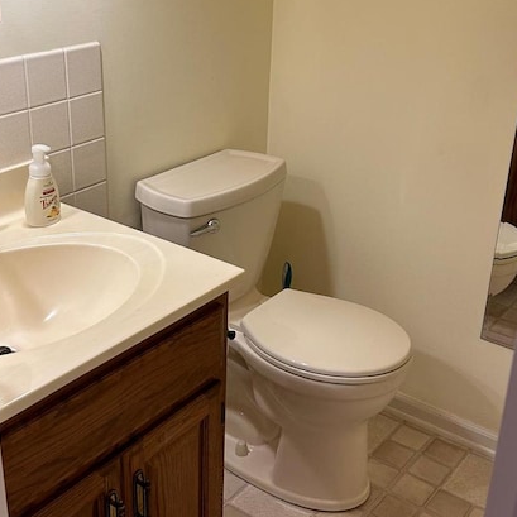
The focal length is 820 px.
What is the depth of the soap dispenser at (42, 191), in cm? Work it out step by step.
Opposite edges: (42, 144), (42, 227)
True size: about 17.2 cm
Apparent size = 227 - 144 = 83 px
Depth = focal length * true size / apparent size = 820 * 17.2 / 83 = 169.9 cm
